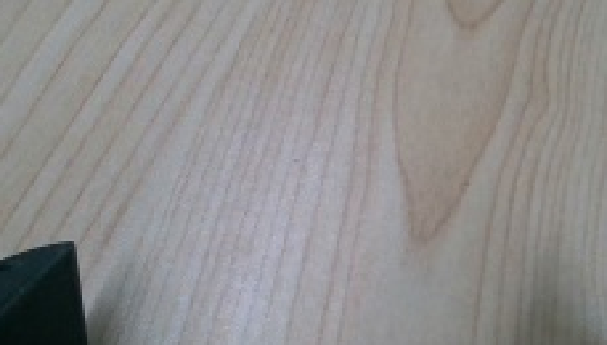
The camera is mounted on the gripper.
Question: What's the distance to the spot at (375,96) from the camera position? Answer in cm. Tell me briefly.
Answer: I'd say 11.2 centimetres.

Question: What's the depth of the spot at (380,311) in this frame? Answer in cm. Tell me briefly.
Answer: I'd estimate 8.8 centimetres.

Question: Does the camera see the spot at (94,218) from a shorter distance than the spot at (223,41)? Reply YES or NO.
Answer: YES

